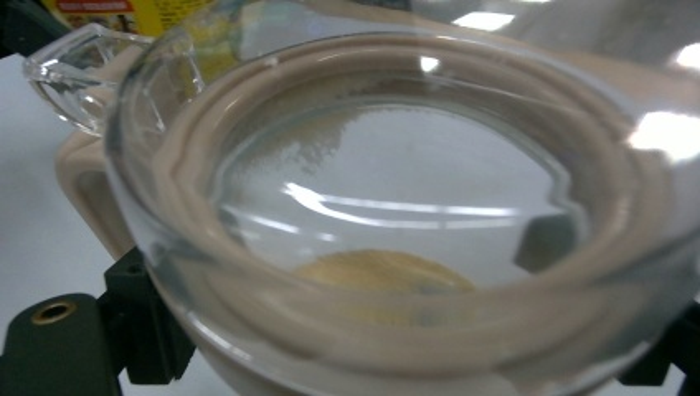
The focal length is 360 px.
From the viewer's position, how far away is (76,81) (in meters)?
0.171

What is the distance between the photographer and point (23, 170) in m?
0.258

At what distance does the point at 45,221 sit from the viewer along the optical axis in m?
0.223

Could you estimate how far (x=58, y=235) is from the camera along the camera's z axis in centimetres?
21.4

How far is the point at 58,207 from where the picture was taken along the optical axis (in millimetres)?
232

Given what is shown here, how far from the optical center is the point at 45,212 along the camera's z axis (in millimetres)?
229

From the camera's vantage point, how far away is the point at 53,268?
0.199 meters

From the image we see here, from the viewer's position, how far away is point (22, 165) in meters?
0.262
